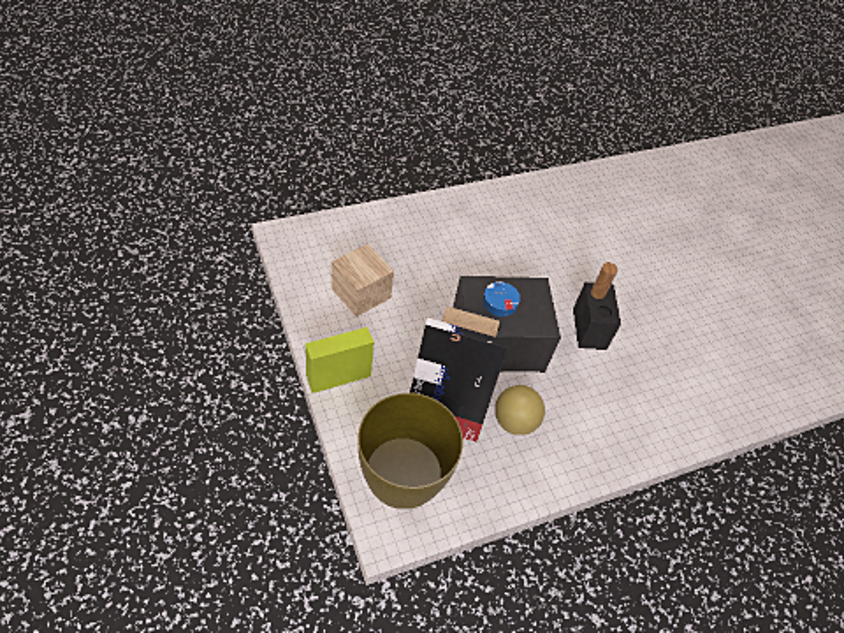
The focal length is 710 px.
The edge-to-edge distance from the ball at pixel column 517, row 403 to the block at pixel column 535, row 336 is 44mm.
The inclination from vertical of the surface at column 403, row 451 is 90°.
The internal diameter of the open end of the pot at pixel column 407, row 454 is 110mm.
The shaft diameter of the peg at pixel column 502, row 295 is 45mm.
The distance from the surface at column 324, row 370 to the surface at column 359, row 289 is 124mm.
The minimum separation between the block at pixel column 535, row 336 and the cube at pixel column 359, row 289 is 86mm.
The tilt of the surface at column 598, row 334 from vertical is 0°.
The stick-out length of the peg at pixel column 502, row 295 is 14mm.
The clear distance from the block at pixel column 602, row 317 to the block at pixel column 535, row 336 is 53mm.
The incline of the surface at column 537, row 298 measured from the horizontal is 0°.
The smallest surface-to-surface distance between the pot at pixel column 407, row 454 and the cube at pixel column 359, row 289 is 178mm.
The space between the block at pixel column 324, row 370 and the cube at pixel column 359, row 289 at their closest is 72mm.
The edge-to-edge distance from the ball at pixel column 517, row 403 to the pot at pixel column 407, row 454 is 75mm.
